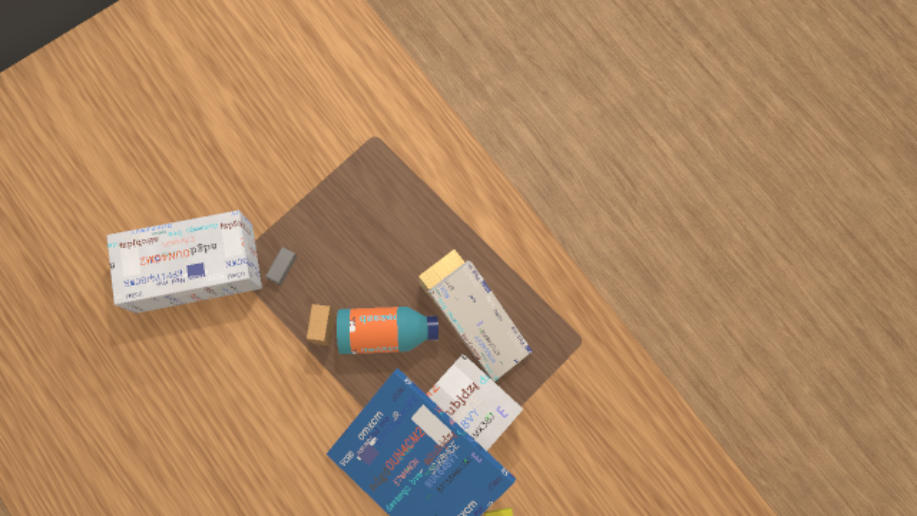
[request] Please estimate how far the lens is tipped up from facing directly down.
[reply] 13 deg
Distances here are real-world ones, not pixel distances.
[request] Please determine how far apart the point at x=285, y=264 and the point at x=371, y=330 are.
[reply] 6 inches
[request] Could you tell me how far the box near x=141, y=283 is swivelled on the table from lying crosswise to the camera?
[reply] 12 deg
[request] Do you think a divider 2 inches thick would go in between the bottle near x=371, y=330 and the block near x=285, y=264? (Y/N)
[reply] Y
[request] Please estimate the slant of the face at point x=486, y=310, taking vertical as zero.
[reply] 65 deg
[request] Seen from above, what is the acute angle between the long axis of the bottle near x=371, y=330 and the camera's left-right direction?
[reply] 3 deg
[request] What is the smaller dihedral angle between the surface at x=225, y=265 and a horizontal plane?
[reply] 0 deg
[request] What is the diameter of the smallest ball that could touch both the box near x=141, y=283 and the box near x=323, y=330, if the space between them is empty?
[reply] 3 inches
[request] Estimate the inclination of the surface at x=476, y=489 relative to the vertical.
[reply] 56 deg
